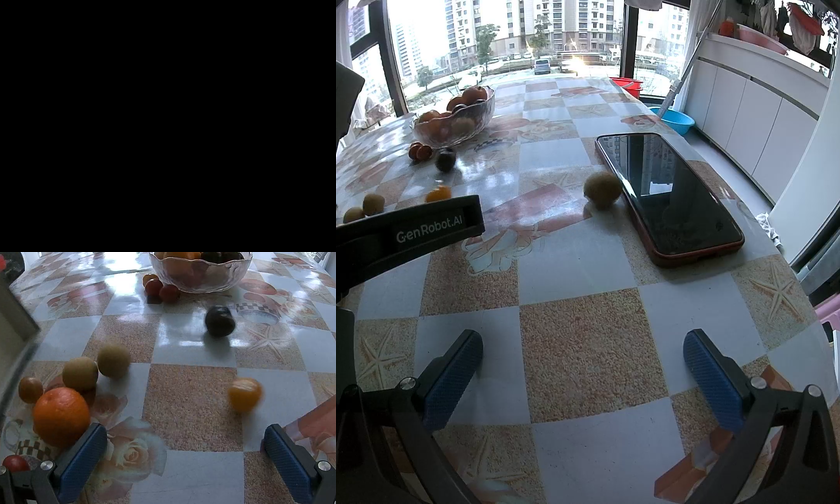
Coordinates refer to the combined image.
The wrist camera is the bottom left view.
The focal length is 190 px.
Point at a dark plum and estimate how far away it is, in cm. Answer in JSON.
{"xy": [219, 320], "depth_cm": 14.9}
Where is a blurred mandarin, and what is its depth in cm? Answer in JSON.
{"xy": [244, 394], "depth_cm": 11.3}
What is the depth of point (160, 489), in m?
0.09
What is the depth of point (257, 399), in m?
0.11
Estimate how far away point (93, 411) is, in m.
0.12
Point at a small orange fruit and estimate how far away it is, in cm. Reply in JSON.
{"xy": [30, 389], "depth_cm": 11.0}
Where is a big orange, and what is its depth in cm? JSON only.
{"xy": [61, 416], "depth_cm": 9.1}
